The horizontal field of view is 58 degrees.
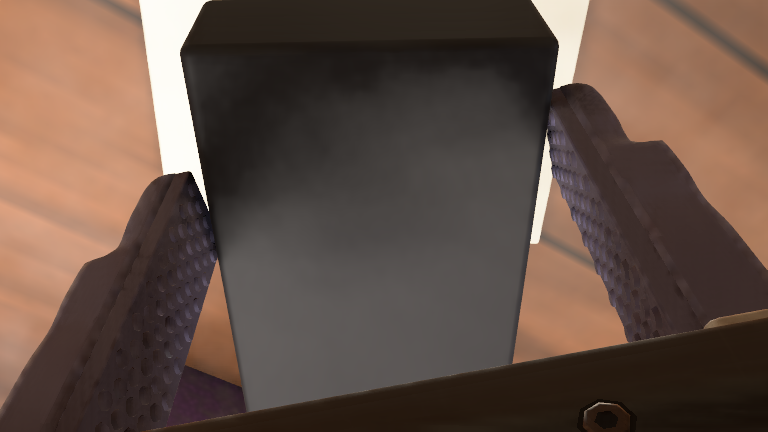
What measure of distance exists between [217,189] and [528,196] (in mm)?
65

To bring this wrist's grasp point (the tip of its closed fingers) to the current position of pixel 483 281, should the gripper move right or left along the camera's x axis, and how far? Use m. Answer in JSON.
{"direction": "right", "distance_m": 0.025}

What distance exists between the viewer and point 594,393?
6.1cm

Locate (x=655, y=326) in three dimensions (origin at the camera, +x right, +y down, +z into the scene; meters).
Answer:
(0.034, 0.014, 0.087)

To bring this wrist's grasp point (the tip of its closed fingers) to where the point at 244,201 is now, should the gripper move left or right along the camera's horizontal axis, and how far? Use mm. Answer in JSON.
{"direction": "left", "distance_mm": 26}

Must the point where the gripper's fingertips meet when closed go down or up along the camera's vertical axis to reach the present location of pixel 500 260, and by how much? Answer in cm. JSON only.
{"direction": "down", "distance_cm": 2.0}

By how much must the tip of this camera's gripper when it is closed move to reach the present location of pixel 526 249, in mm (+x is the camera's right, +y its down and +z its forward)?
(34, 18, 2)

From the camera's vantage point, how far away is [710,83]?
335mm

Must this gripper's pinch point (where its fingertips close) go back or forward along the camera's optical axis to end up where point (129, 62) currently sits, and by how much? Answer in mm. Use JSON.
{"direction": "forward", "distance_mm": 171}

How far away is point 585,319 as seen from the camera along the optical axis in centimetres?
41.6

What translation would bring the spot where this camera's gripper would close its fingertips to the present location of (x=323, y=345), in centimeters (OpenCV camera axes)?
(-1.2, 4.2, 1.7)

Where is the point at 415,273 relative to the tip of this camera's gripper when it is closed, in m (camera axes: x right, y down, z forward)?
(0.010, 0.023, 0.005)

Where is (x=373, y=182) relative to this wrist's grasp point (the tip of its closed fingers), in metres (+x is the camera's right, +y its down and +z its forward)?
(0.000, 0.003, -0.010)

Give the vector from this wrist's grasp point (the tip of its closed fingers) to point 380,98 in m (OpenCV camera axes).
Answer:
(0.002, -0.012, -0.021)

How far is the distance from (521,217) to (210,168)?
66 mm

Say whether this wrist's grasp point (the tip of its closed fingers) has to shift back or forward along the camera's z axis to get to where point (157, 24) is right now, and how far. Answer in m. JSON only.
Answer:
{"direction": "forward", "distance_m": 0.158}

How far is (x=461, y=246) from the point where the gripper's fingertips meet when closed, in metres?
0.026

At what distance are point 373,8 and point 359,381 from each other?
3.63 inches

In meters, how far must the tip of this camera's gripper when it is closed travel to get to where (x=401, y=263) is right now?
0.022

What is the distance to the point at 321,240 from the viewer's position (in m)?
0.150
